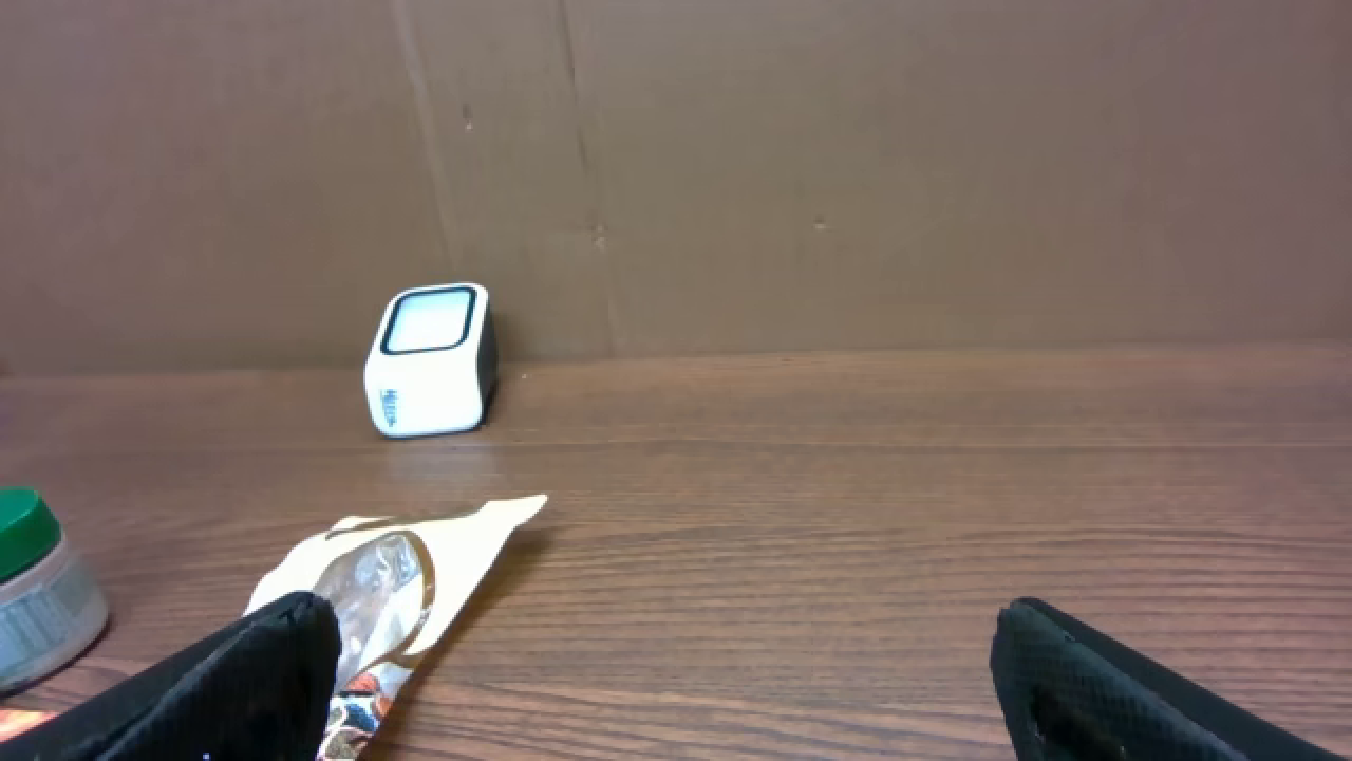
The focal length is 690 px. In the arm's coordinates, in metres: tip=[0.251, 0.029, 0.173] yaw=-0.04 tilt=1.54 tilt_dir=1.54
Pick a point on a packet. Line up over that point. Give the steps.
Packet: pixel (396, 569)
Where the gripper would land: below the image
Error right in the image ≈ -0.153 m
Error up in the image ≈ 0.191 m
Image right, in the arm's axes = (cos(yaw), sin(yaw)) = (cos(-0.04), sin(-0.04)) = (0.999, -0.040)
Image up, in the arm's axes = (-sin(yaw), cos(yaw)) = (0.040, 0.999)
Move = error right × image right + error up × image up = -0.153 × (0.999, -0.040) + 0.191 × (0.040, 0.999) = (-0.145, 0.197) m
Target = tip + move = (0.251, 0.029) + (-0.145, 0.197) = (0.106, 0.226) m
Length of the move = √((-0.145)² + 0.197²) = 0.245 m
Already lined up (within 0.02 m)? 0.245 ≥ 0.02, so no
